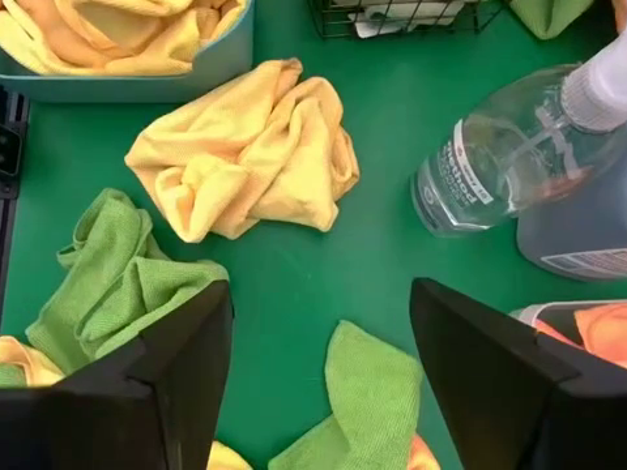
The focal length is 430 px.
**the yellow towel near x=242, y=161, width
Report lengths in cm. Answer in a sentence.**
The width of the yellow towel near x=242, y=161 is 12.3 cm.

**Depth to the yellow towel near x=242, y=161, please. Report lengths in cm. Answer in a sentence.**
Seen from the camera, the yellow towel near x=242, y=161 lies at a depth of 34.9 cm.

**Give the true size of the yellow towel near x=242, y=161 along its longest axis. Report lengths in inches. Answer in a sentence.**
The span of the yellow towel near x=242, y=161 along its longest direction is 6.8 in.

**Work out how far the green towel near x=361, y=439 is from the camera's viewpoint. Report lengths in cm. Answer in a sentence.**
The distance from the camera to the green towel near x=361, y=439 is 33.0 cm.

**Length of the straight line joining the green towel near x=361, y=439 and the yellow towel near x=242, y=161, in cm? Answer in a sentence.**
A string stretched from the green towel near x=361, y=439 to the yellow towel near x=242, y=161 would measure 24.0 cm.

